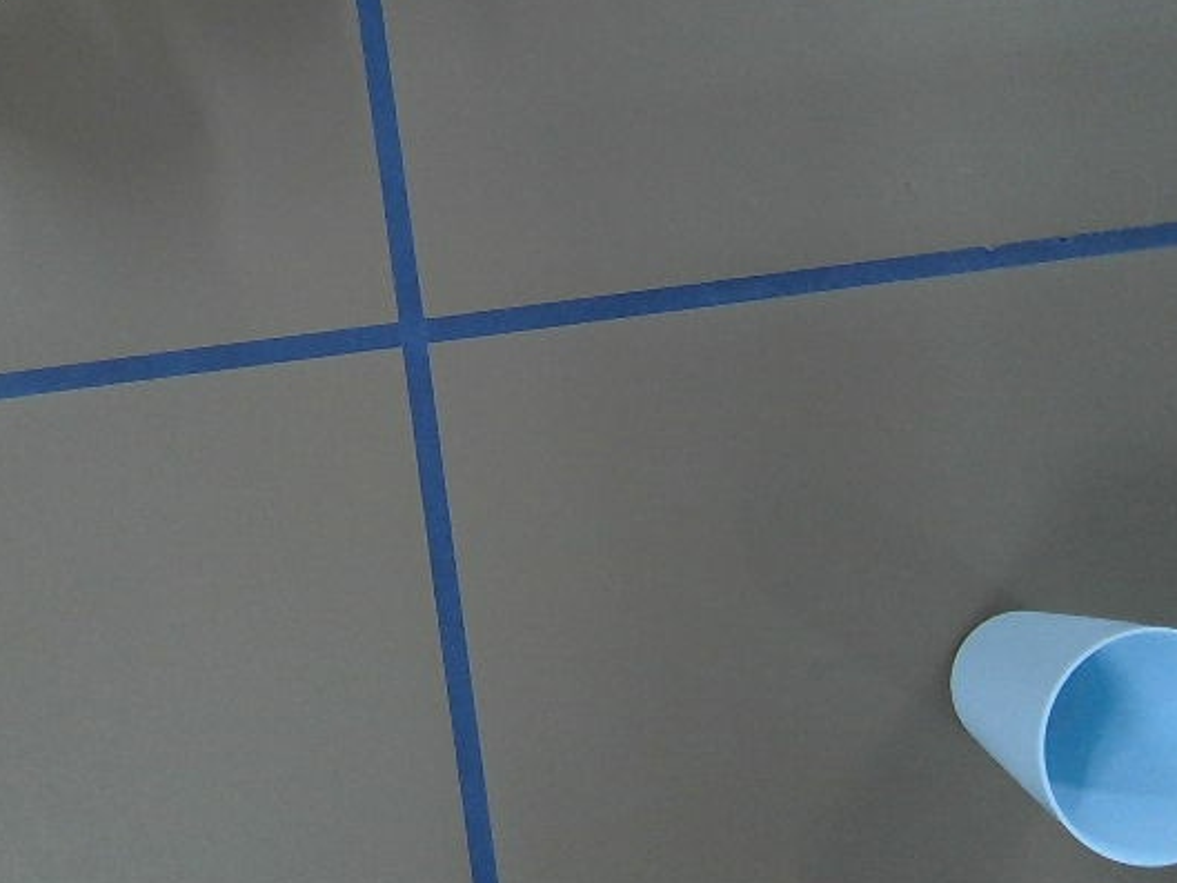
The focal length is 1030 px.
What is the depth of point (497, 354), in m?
0.411
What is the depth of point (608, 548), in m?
0.411
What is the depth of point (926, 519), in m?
0.414
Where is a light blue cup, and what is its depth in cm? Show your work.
Position in the image: (1082, 706)
Endpoints: (1074, 617), (1074, 835)
Size in pixels = 835 - 617 = 218 px
Physical size ≈ 7.4 cm
Distance from the camera = focal length × physical size / size in pixels = 1030 × 7.4 / 218 = 35.0 cm
